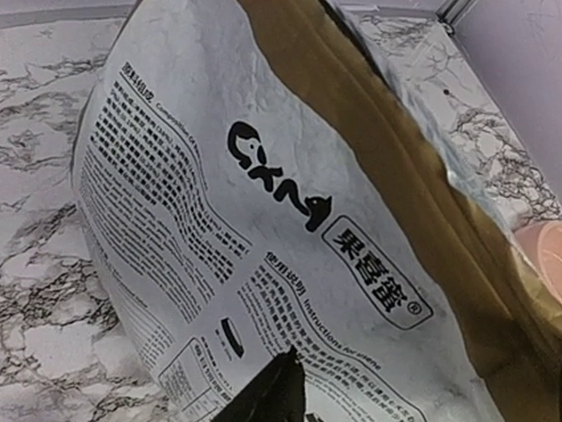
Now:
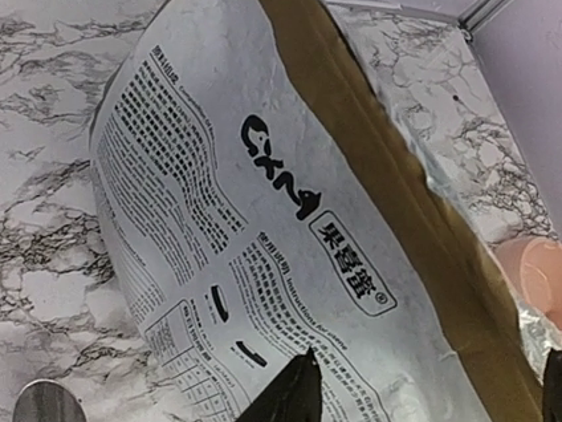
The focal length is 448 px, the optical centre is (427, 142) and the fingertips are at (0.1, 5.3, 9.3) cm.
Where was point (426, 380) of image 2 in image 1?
[473, 389]
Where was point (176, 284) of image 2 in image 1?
[184, 322]
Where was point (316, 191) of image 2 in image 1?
[325, 196]
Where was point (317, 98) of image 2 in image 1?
[310, 89]
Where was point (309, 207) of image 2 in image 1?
[319, 215]
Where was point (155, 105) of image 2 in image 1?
[133, 129]
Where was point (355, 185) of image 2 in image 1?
[368, 183]
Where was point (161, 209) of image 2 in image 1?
[154, 242]
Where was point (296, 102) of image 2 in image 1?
[286, 98]
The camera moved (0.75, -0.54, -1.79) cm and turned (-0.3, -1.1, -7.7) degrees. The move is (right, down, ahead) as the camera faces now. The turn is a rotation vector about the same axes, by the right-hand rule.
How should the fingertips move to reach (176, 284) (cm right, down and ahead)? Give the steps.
Match in image 1: (184, 322)
Lens distortion: too large to triangulate
Estimated depth ≈ 20.5 cm
Right of the camera ≈ -13.3 cm
Down from the camera ≈ 7.5 cm
Offset = (right, down, depth) − fingertips = (-13.3, 7.5, 20.5) − (0.1, 5.3, 9.3) = (-13.4, 2.2, 11.2) cm
Would closing now pinch that exact spot? no
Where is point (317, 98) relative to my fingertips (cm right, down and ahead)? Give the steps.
Match in image 1: (310, 89)
Lens distortion: small
Corrected for the turn = (310, 89) rotated by (0.3, 1.1, 7.7) degrees = (327, 72)
Disparity in y = 72 − 98 = -26 px
Pixels from centre = 72 − 142 = -70 px
Depth = (focal length × move down − pixels from centre × move ahead) ÷ disparity = (448 × (-0.54) − (-70) × (-1.79)) ÷ (-26) = (-241.92 − 125.3) ÷ (-26) = -367.22 ÷ (-26) = 14.1 cm
Right of the camera = (x − centre x) × depth ÷ focal length = (317 − 427) × 14.1 ÷ 448 = -3.5 cm
Down from the camera = (y − centre y) × depth ÷ focal length = (98 − 142) × 14.1 ÷ 448 = -1.4 cm
Offset = (right, down, depth) − fingertips = (-3.5, -1.4, 14.1) − (0.1, 5.3, 9.3) = (-3.6, -6.7, 4.8) cm
Would closing now pinch that exact spot? no
